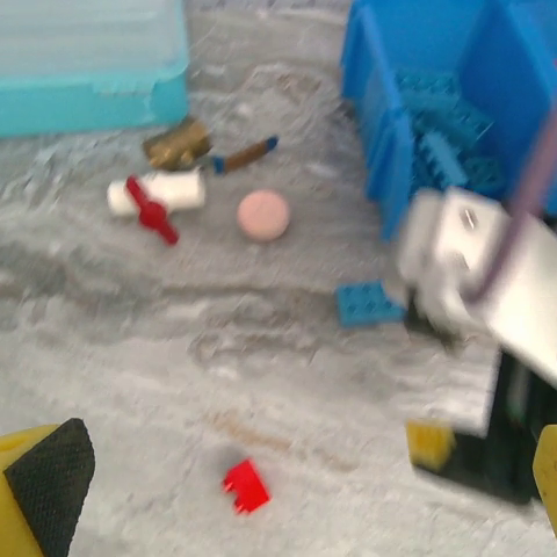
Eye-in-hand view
Query: If pixel rows were numbered from the bottom of the photo upward, which of the pink disc or the red lego at 244,482 would sit on a lower-numbered row? Format: JSON
Result: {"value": "the red lego"}
Query: In a frame centered on the blue lego at 362,302 with image x pointing right, is the x coordinate of the pink disc negative or positive? Format: JSON
Result: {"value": "negative"}
Query: So that the arms' paths don't cross, which object should the right-hand arm in the image handle, the red lego at 244,482 or the blue lego at 362,302? Format: JSON
Result: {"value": "the blue lego"}
